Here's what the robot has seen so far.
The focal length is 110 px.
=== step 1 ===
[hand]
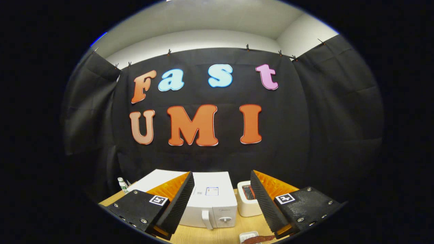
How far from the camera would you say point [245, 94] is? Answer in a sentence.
From the viewpoint of this photo, point [245, 94] is 29.2 in away.
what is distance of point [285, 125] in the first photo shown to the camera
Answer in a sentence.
Looking through the camera, point [285, 125] in the first photo shown is about 27.7 in away.
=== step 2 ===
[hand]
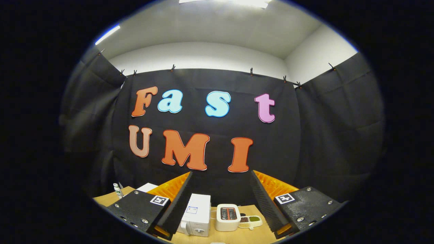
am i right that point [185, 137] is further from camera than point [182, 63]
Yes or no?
No
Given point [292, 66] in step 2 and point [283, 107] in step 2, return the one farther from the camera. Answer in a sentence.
Depth comparison of point [292, 66] in step 2 and point [283, 107] in step 2: the farther is point [292, 66] in step 2.
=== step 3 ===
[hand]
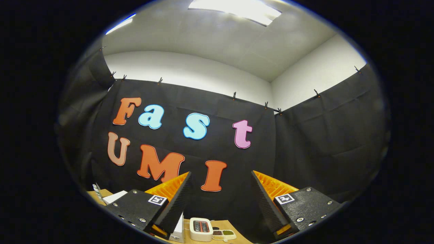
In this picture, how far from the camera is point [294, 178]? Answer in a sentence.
From the viewpoint of this photo, point [294, 178] is 24.0 in away.
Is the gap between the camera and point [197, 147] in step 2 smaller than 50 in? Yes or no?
Yes
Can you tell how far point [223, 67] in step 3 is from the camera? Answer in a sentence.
Seen from the camera, point [223, 67] in step 3 lies at a depth of 85.0 in.
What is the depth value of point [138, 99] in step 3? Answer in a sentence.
From where the picture was taken, point [138, 99] in step 3 is about 33.2 in away.
